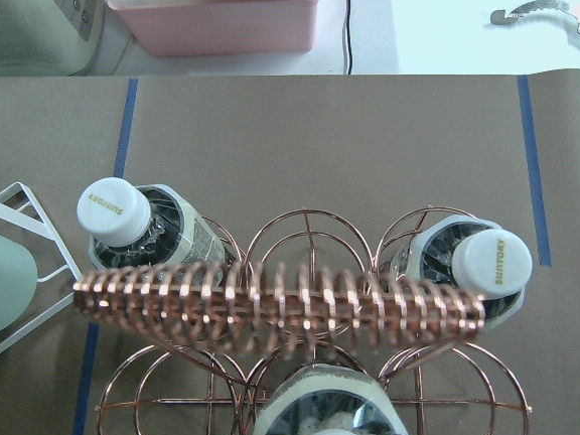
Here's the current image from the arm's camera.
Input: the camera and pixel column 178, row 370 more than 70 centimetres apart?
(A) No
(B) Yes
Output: A
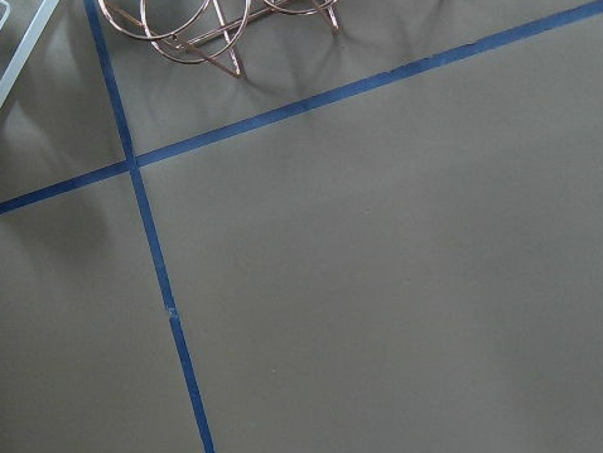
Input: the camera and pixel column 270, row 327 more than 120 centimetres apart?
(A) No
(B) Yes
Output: A
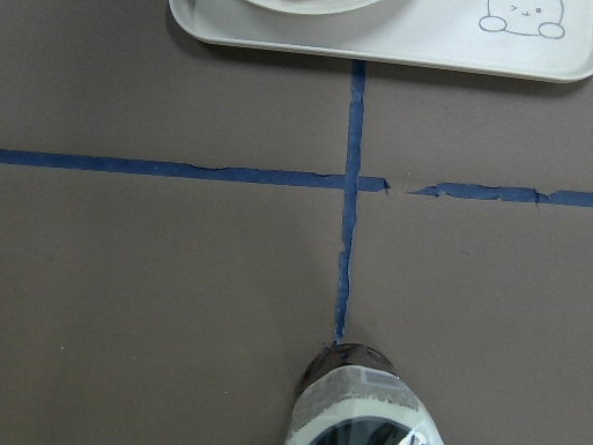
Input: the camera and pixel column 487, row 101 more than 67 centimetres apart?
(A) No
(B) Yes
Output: A
